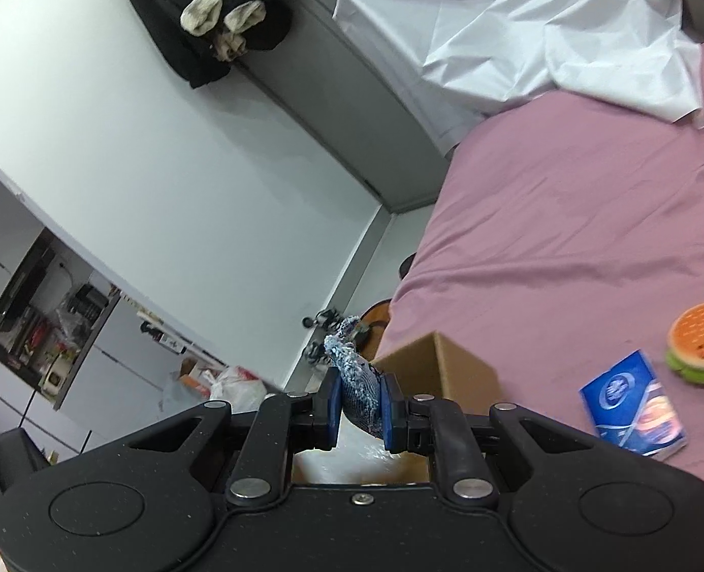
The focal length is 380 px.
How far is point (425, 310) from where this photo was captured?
0.390 meters

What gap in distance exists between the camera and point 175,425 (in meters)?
0.079

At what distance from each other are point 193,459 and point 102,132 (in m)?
1.296

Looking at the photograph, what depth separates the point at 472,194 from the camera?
44.8cm

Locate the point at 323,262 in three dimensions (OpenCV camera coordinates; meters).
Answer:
(-0.109, -0.088, 1.437)

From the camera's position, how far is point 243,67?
1.258m

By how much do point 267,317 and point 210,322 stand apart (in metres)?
0.208

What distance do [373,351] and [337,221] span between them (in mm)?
582

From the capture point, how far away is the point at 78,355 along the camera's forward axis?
1776 mm

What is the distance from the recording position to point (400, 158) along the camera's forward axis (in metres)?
1.366

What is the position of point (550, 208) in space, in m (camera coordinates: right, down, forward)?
(0.197, -0.078, 0.336)

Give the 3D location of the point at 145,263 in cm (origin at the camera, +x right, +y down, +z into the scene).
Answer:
(-64.2, -7.1, 105.6)

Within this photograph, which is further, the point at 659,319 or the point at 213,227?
the point at 213,227

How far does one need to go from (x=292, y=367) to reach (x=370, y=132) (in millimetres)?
890

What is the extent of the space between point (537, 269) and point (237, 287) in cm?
108.1

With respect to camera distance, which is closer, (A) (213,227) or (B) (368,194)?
(A) (213,227)

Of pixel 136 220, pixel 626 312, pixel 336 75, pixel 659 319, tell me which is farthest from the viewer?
pixel 336 75

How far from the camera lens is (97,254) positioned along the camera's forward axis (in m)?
0.964

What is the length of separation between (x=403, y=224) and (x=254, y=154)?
656 mm

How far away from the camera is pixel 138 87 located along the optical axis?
1.018m

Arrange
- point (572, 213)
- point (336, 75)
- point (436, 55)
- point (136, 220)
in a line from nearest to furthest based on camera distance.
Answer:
point (572, 213) < point (436, 55) < point (136, 220) < point (336, 75)

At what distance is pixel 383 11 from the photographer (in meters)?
0.542

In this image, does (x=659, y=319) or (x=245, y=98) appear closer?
(x=659, y=319)
